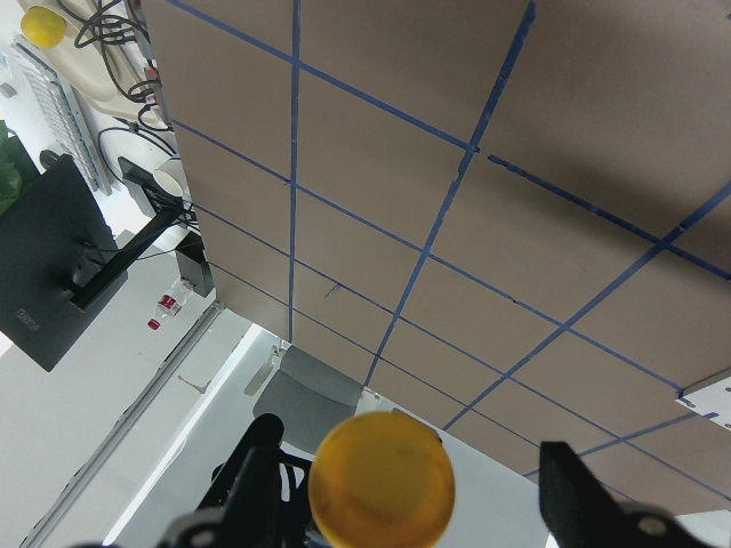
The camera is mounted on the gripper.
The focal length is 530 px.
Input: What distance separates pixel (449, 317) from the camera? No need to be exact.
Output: 95 cm.
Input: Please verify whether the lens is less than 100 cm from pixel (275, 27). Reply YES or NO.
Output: YES
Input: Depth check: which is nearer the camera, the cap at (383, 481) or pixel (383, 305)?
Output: The closer one is the cap at (383, 481).
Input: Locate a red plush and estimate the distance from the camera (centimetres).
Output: I can't tell, because I don't see any red plush.
